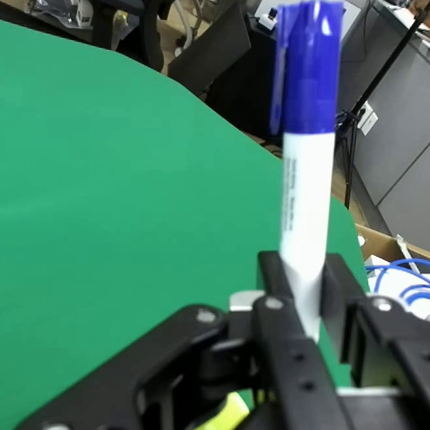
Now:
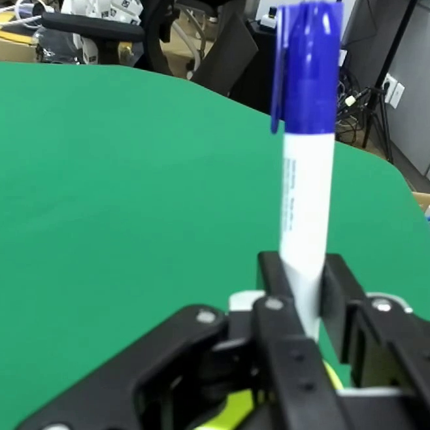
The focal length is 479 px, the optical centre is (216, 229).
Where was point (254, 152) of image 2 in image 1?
[226, 173]
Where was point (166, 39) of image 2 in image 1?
[163, 16]
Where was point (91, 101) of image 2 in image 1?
[80, 85]
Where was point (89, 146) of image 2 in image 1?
[71, 135]
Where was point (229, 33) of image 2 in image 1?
[227, 20]
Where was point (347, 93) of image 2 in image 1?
hidden
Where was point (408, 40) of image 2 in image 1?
[392, 74]
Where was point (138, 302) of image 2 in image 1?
[92, 309]
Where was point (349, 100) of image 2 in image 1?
hidden
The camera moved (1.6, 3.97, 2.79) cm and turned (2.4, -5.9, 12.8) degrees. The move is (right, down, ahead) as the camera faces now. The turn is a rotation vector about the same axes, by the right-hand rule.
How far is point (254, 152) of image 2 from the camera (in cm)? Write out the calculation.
Same point in image 1: (226, 173)
Lens distortion: small
Without the rotation = (226, 173) rotated by (-2.4, 5.9, -12.8) degrees = (265, 186)
Parallax in y = 186 - 152 = 34 px
Pixels from centre = 186 - 229 = -43 px
Depth = (focal length · move down - pixels from centre · move ahead) / parallax = (479 · 3.97 - (-43) · 2.79) / 34 = (1901.63 - (-119.97)) / 34 = 2021.6 / 34 = 59.5 cm
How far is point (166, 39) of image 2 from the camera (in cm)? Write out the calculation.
Same point in image 1: (163, 16)
Lens distortion: small
Without the rotation = (163, 16) rotated by (-2.4, 5.9, -12.8) degrees = (170, 53)
Parallax in y = 53 - 39 = 14 px
Pixels from centre = 53 - 229 = -176 px
Depth = (focal length · move down - pixels from centre · move ahead) / parallax = (479 · 3.97 - (-176) · 2.79) / 14 = (1901.63 - (-491.04)) / 14 = 2392.67 / 14 = 170.9 cm
